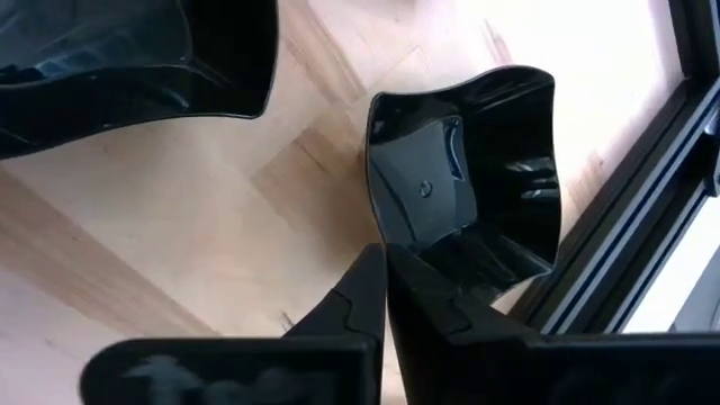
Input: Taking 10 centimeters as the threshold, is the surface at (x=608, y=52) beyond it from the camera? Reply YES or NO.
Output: YES
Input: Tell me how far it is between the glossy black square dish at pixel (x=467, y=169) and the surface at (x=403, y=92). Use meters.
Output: Somewhere around 0.045 meters.
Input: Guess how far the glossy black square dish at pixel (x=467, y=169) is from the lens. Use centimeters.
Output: Around 16.2 centimeters.
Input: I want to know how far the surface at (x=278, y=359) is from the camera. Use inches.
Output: Somewhere near 1.3 inches.
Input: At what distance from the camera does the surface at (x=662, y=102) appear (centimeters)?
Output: It's 24.2 centimeters away.
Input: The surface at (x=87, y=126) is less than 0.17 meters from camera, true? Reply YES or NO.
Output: YES
